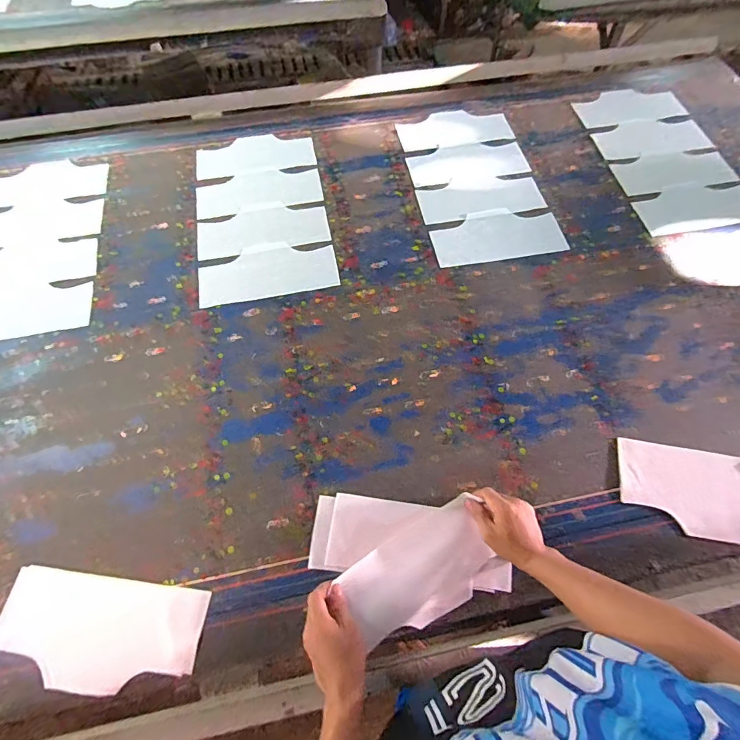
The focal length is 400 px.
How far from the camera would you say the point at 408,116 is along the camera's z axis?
105.4cm

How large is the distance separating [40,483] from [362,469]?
0.53m

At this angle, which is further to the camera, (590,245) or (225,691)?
(590,245)

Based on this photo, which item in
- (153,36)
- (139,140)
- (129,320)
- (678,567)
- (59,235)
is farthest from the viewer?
(153,36)

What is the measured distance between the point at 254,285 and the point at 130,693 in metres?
0.68

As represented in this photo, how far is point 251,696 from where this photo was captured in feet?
1.81

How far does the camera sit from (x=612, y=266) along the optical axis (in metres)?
0.84

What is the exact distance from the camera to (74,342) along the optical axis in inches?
30.84

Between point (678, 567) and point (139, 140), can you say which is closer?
point (678, 567)

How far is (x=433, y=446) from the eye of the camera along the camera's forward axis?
0.69 metres

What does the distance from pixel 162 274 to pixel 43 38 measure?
3.796ft

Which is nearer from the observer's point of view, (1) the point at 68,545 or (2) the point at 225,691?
(2) the point at 225,691

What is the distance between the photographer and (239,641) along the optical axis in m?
0.58

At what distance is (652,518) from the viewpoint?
0.65 metres

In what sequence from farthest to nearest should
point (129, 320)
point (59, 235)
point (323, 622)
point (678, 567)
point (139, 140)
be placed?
1. point (139, 140)
2. point (59, 235)
3. point (129, 320)
4. point (678, 567)
5. point (323, 622)

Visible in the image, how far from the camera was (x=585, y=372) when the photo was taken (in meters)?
0.75

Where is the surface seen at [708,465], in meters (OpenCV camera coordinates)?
(0.567, 0.160, 0.679)

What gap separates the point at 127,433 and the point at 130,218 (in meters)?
0.51

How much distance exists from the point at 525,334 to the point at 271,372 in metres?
0.49

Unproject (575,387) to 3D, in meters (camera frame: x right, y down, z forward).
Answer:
(0.372, 0.032, 0.734)

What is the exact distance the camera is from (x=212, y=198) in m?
0.93

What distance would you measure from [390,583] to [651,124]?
1.24m

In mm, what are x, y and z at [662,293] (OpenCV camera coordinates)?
(583, -152, 808)
